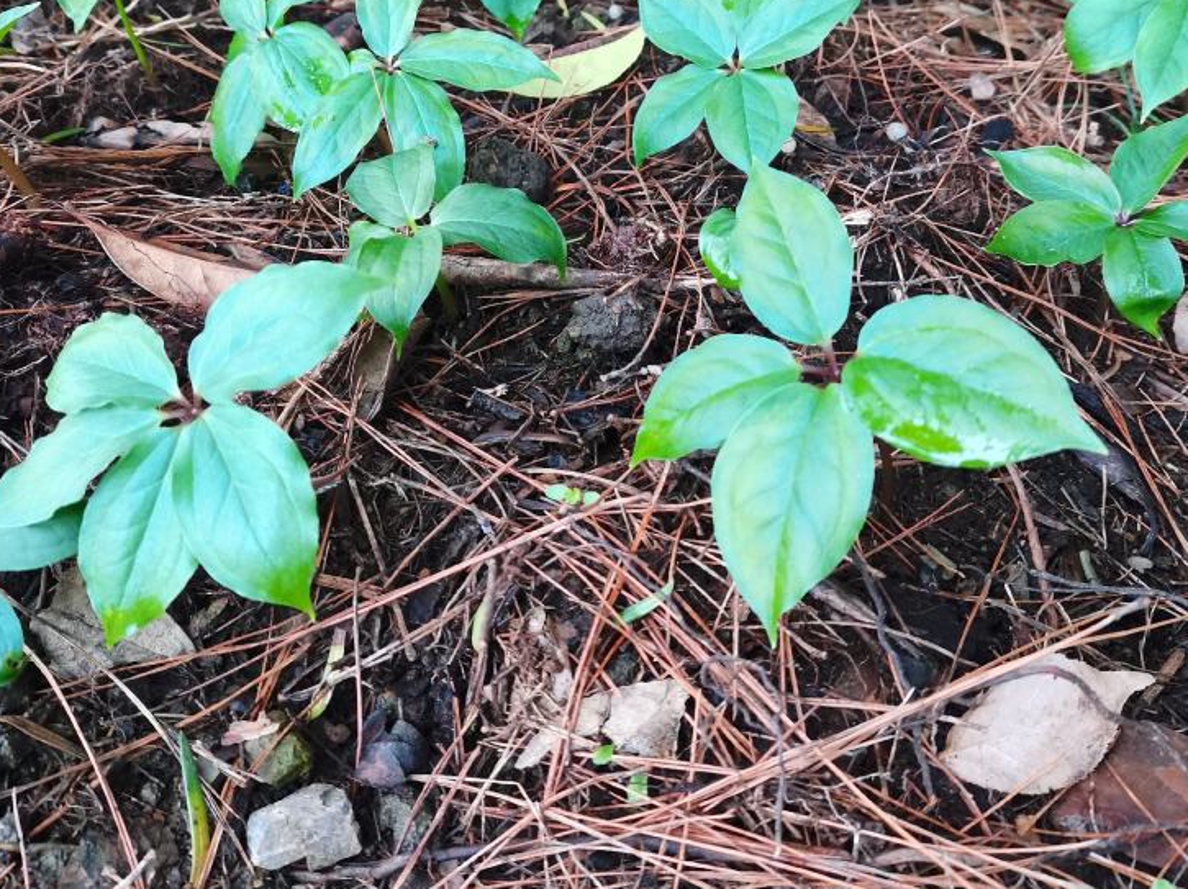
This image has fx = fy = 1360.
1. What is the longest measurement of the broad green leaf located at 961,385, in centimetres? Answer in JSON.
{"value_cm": 7.4}
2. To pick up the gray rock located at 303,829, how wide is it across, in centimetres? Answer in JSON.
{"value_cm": 2.5}
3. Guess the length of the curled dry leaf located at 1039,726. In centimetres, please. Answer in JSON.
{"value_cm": 7.0}
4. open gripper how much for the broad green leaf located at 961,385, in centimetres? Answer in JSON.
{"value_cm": 4.6}
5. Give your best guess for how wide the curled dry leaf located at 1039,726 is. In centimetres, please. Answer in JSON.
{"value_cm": 3.9}
